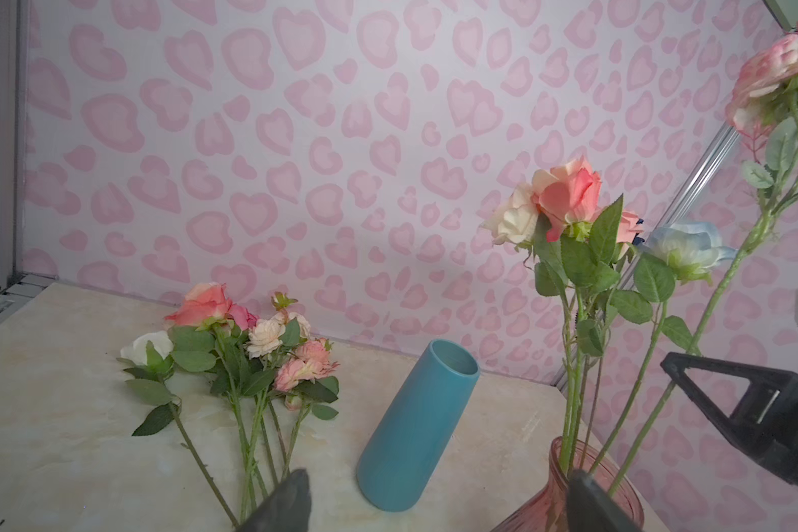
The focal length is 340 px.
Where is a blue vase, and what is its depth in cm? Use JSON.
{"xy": [412, 435], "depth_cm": 40.9}
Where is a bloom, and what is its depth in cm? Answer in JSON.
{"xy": [135, 352], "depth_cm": 43.5}
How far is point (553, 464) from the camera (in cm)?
33.5
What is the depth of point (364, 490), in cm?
44.8
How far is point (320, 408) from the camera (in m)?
0.539
